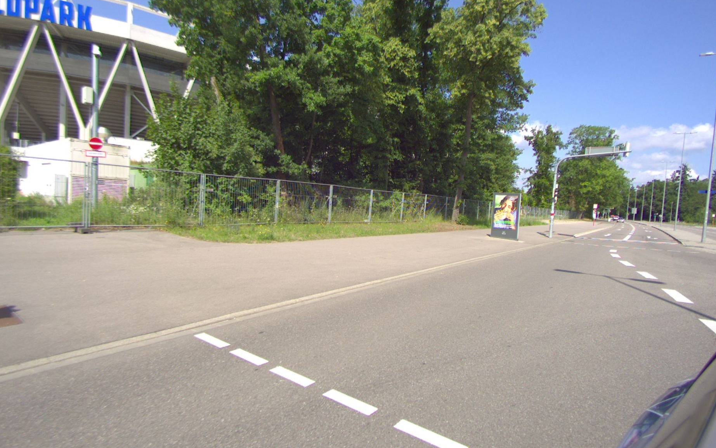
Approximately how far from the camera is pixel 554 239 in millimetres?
23310

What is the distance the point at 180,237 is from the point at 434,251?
26.1 ft

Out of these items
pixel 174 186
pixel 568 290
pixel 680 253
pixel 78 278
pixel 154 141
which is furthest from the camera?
pixel 680 253

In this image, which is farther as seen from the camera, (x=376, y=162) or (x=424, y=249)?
(x=376, y=162)

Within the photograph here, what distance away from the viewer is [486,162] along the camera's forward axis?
36.2 metres

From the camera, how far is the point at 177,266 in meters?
7.73

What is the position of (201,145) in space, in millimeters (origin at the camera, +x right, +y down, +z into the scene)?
(-6242, -3033, 15219)

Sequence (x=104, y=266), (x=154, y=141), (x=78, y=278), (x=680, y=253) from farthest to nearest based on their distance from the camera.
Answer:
(x=680, y=253)
(x=154, y=141)
(x=104, y=266)
(x=78, y=278)

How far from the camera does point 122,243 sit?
32.4 ft

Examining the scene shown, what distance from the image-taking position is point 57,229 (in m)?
11.4

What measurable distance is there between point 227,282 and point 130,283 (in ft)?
5.02

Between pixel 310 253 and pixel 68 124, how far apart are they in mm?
76230

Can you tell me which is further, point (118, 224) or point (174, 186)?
point (174, 186)

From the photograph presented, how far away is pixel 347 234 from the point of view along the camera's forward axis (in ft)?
52.1

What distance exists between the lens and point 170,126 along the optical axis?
1571 centimetres

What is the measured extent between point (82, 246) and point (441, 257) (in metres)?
9.50

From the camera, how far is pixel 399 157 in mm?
26294

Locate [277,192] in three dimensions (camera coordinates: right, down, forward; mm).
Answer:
(-4028, -1509, 19085)

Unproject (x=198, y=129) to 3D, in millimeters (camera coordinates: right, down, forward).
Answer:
(-6609, -3764, 15756)

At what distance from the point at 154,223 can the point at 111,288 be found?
8.25 m

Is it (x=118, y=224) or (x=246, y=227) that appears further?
(x=246, y=227)

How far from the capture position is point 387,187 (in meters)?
27.6

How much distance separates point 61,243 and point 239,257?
14.2 ft
